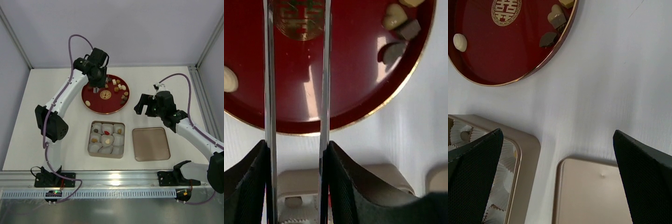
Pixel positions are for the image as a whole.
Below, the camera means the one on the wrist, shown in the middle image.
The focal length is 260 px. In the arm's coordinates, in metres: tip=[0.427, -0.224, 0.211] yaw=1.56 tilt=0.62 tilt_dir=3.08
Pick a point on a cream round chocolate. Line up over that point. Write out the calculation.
Cream round chocolate: at (224, 77)
Where the gripper would land: (292, 92)
Gap right in the image ≈ -0.083 m
Gap up in the image ≈ 0.021 m
Image right, in the arm's axes = (cos(yaw), sin(yaw)) = (cos(1.56), sin(1.56)) = (0.011, 1.000)
Image up, in the arm's axes = (-sin(yaw), cos(yaw)) = (-1.000, 0.011)
Move = gap right * image right + gap up * image up = -0.083 * (0.011, 1.000) + 0.021 * (-1.000, 0.011) = (-0.022, -0.083) m
Target = tip + move = (0.427, -0.224) + (-0.022, -0.083) = (0.405, -0.307) m
Length of the move = sqrt((-0.022)^2 + (-0.083)^2) = 0.086 m
Lined up before the move (within 0.02 m)? 0.086 >= 0.02, so no
